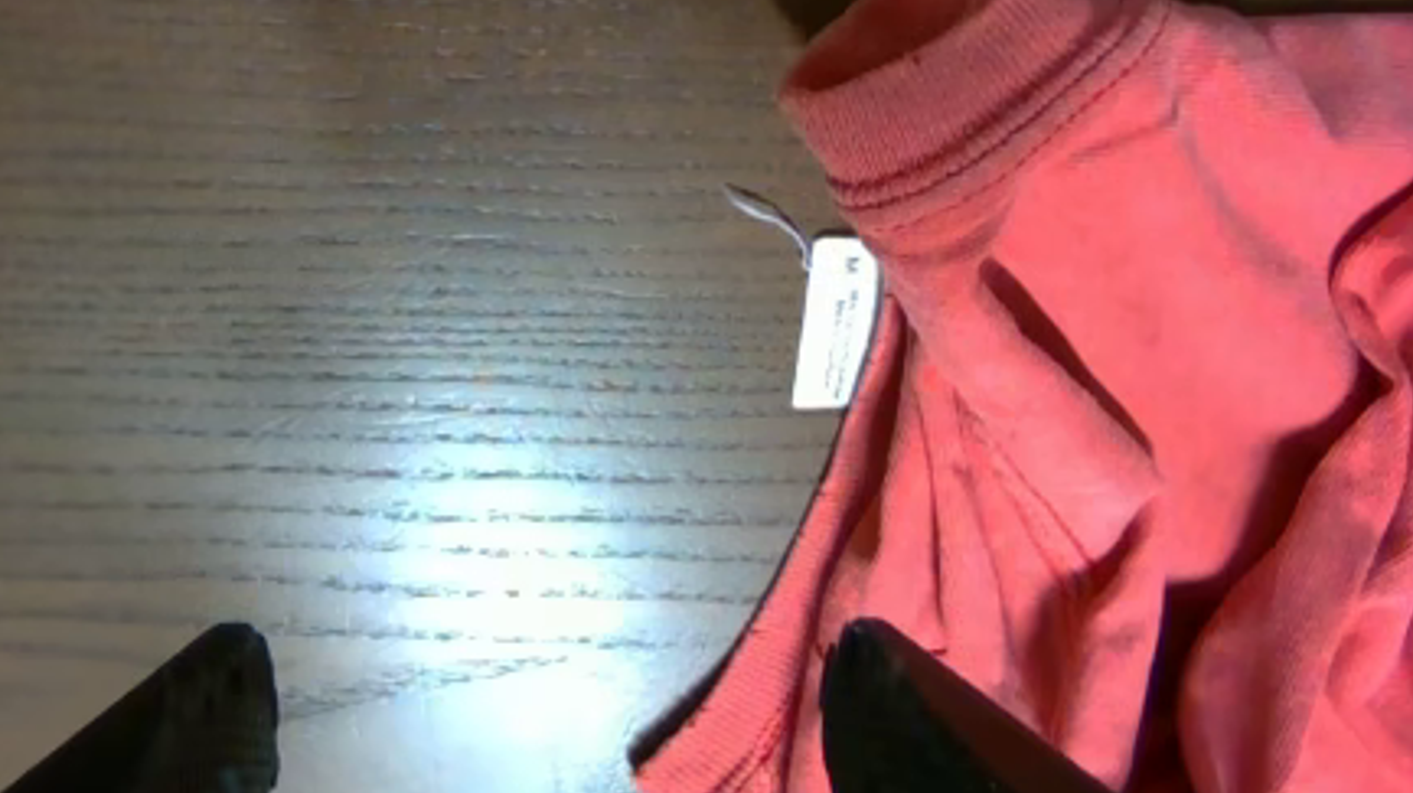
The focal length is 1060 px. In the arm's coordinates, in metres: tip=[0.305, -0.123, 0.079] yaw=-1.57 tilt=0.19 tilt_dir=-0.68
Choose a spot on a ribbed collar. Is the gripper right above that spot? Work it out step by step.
Ribbed collar: pixel (934, 73)
Where the gripper would land: (484, 338)
Gap right in the image ~ 0.053 m
Gap up in the image ~ 0.049 m
Image right, in the arm's axes = (cos(yaw), sin(yaw)) = (cos(-1.57), sin(-1.57)) = (0.001, -1.000)
Image up, in the arm's axes = (-sin(yaw), cos(yaw)) = (1.000, 0.001)
Move = gap right * image right + gap up * image up = 0.053 * (0.001, -1.000) + 0.049 * (1.000, 0.001) = (0.049, -0.053) m
Goal = tip + move = (0.305, -0.123) + (0.049, -0.053) = (0.354, -0.176) m
Length of the move = sqrt(0.049**2 + (-0.053)**2) = 0.072 m
Lined up (within 0.02 m)? 0.072 >= 0.02, so no
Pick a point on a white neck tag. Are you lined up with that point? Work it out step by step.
White neck tag: pixel (837, 324)
Where the gripper would land: (484, 338)
Gap right in the image ~ 0.061 m
Gap up in the image ~ 0.002 m
Image right, in the arm's axes = (cos(yaw), sin(yaw)) = (cos(-1.57), sin(-1.57)) = (0.001, -1.000)
Image up, in the arm's axes = (-sin(yaw), cos(yaw)) = (1.000, 0.001)
Move = gap right * image right + gap up * image up = 0.061 * (0.001, -1.000) + 0.002 * (1.000, 0.001) = (0.002, -0.061) m
Goal = tip + move = (0.305, -0.123) + (0.002, -0.061) = (0.307, -0.184) m
Length of the move = sqrt(0.002**2 + (-0.061)**2) = 0.061 m
Lined up (within 0.02 m)? 0.061 >= 0.02, so no
